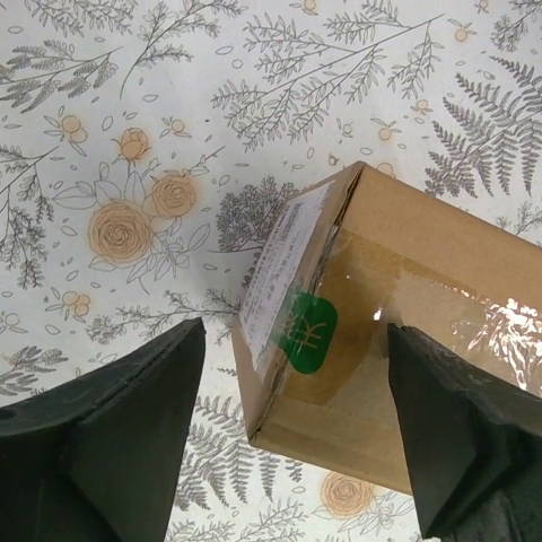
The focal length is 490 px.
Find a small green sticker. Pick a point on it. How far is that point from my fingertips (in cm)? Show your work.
Where the fingertips would meet: at (293, 337), depth ≈ 14.9 cm
Small green sticker: at (309, 321), depth ≈ 14.5 cm
Forward = object depth − fingertip depth = 14.5 − 14.9 = -0.4 cm
Right of the fingertips ≈ 0.5 cm
Down from the fingertips ≈ -0.5 cm
Total distance = √(forward² + right² + down²) = √((-0.4)² + 0.5² + (-0.5)²) = 0.8 cm
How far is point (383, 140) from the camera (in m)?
0.33
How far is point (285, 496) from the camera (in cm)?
34.0
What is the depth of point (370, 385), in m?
0.15
